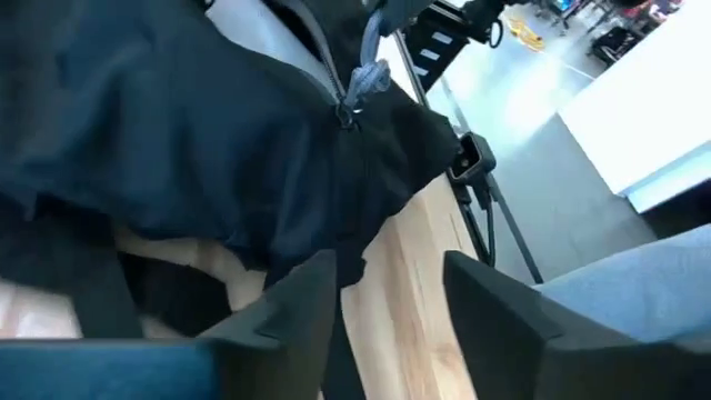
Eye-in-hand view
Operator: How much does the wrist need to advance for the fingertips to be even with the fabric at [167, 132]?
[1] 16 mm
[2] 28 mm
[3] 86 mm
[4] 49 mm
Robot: [3]
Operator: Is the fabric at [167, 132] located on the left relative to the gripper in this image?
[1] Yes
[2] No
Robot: [1]
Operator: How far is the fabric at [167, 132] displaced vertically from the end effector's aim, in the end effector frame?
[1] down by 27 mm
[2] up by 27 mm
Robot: [2]
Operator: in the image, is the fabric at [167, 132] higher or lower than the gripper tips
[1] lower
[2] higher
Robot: [2]
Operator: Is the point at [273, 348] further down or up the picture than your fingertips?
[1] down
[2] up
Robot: [1]
